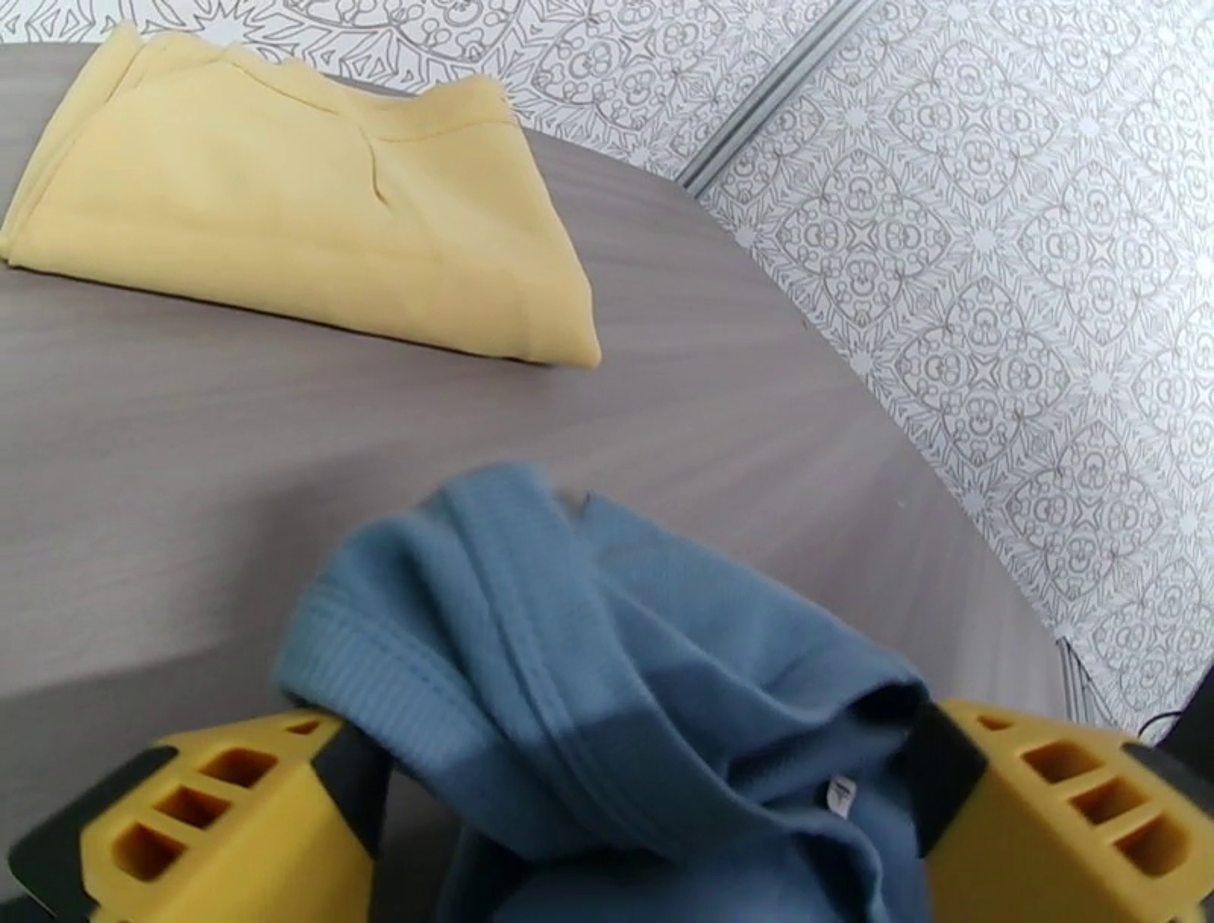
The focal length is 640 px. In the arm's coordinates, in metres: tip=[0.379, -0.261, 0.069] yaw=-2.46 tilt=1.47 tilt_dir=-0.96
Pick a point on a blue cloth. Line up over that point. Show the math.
Blue cloth: at (635, 715)
Where the gripper would land: (640, 763)
Gap right in the picture ≈ -0.006 m
Gap up in the picture ≈ 0.004 m
Picture right, in the arm's axes = (cos(yaw), sin(yaw)) = (cos(-2.46), sin(-2.46)) = (-0.777, -0.630)
Picture up, in the arm's axes = (-sin(yaw), cos(yaw)) = (0.630, -0.777)
Move = gap right · picture right + gap up · picture up = -0.006 · (-0.777, -0.630) + 0.004 · (0.630, -0.777) = (0.007, 0.001) m
New position = tip + move = (0.379, -0.261) + (0.007, 0.001) = (0.386, -0.260) m
Distance to move = √(0.007² + 0.001²) = 0.007 m
Already lined up (within 0.02 m)? 0.007 < 0.02, so yes
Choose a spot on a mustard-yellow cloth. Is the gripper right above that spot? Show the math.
Mustard-yellow cloth: at (204, 170)
Where the gripper would land: (640, 763)
Gap right in the picture ≈ -0.156 m
Gap up in the picture ≈ 0.129 m
Picture right, in the arm's axes = (cos(yaw), sin(yaw)) = (cos(-2.46), sin(-2.46)) = (-0.777, -0.630)
Picture up, in the arm's axes = (-sin(yaw), cos(yaw)) = (0.630, -0.777)
Move = gap right · picture right + gap up · picture up = -0.156 · (-0.777, -0.630) + 0.129 · (0.630, -0.777) = (0.202, -0.002) m
New position = tip + move = (0.379, -0.261) + (0.202, -0.002) = (0.581, -0.263) m
Distance to move = √(0.202² + (-0.002)²) = 0.202 m
Lined up (within 0.02 m)? 0.202 ≥ 0.02, so no
